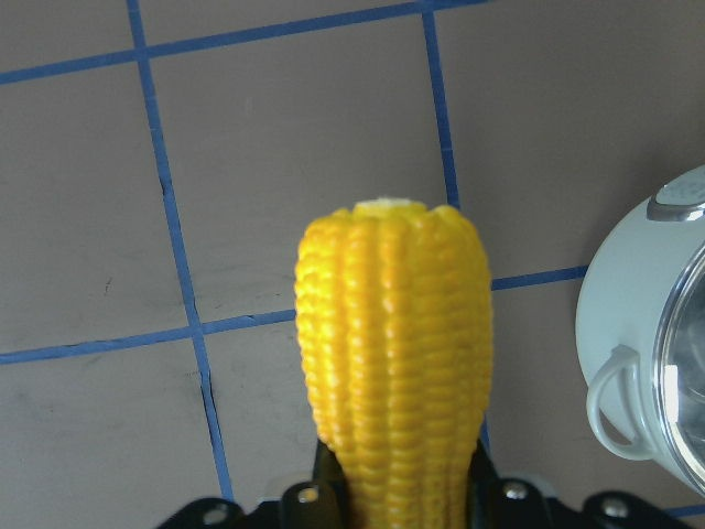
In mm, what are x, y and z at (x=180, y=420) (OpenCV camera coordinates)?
(-161, 142, 462)

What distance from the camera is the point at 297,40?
421mm

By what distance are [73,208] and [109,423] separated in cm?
19.6

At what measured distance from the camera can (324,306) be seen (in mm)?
119

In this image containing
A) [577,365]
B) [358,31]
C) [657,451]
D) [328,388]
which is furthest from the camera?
[577,365]

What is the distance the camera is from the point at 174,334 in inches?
17.80

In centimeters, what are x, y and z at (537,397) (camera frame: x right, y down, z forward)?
(16.1, 12.0, 45.5)

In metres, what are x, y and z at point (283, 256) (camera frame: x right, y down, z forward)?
(-0.064, -0.006, 0.443)

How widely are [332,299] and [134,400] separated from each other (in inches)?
16.16

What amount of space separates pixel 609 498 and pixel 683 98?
1.407 feet

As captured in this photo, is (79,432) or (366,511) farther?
(79,432)

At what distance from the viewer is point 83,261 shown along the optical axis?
0.45 metres

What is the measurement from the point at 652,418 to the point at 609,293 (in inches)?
3.62

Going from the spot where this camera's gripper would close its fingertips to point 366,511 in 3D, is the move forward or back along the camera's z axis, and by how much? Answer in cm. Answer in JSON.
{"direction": "back", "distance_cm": 3.5}

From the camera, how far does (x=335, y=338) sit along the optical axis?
119 millimetres

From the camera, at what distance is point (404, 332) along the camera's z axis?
115mm

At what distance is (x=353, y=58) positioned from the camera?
16.62 inches

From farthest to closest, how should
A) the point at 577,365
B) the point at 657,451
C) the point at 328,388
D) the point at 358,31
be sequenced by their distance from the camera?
the point at 577,365 → the point at 358,31 → the point at 657,451 → the point at 328,388

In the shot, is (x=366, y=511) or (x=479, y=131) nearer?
(x=366, y=511)

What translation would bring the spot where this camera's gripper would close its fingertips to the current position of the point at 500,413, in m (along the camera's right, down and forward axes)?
(0.117, 0.077, 0.297)

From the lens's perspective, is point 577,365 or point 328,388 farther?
point 577,365

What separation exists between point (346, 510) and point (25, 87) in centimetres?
46.0

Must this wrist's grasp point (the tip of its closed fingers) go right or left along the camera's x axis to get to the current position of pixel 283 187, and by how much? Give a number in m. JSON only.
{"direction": "left", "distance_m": 0.075}

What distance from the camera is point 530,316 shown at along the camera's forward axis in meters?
0.45

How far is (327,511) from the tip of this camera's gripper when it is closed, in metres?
0.06

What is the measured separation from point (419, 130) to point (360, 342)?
34.2cm

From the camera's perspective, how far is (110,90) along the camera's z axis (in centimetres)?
42.7
